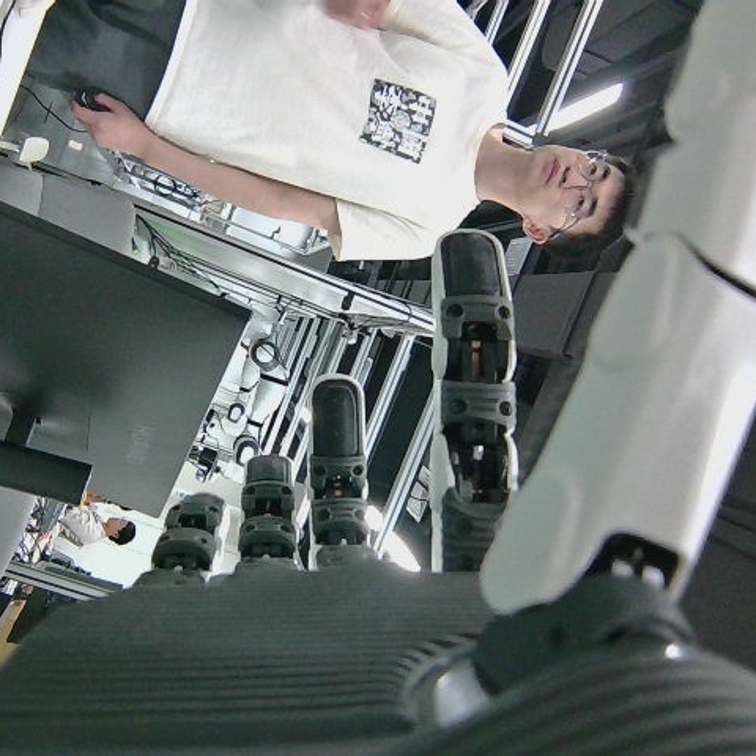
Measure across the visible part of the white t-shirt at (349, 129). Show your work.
True span ≈ 57.9 cm
Opposite edges: (153, 129), (487, 129)
Apparent span = 487 - 153 = 334 px
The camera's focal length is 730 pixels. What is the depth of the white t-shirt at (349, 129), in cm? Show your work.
Depth = focal length · true span / apparent span = 730 · 57.9 / 334 = 126.5 cm
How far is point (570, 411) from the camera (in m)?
0.090
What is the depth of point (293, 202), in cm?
129.6
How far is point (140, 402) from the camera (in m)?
0.608
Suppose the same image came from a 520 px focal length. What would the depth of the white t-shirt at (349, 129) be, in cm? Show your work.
Depth = focal length · true span / apparent span = 520 · 57.9 / 334 = 90.1 cm
